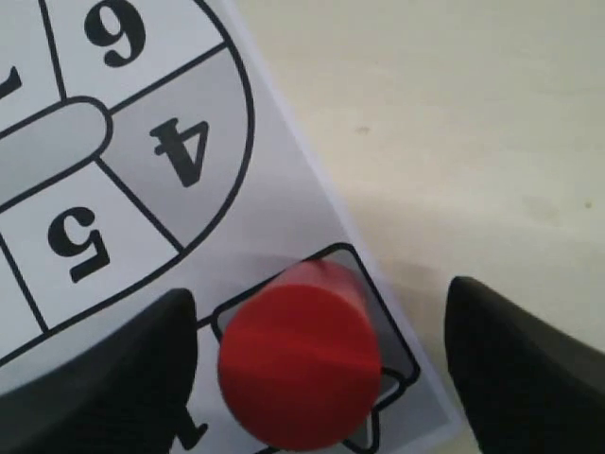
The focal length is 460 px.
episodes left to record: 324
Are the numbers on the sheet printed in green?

No, they're black.

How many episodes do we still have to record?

There are 324 episodes left to record.

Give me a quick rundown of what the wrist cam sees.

A white printed sheet with black outlines and numbers lies on a pale, light-coloured surface. A red object with a round top stands on the sheet between two dark, blurry gripper fingers at the bottom of the view.

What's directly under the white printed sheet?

A pale, light-coloured surface

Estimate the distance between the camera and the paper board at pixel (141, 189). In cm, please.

About 15.7cm

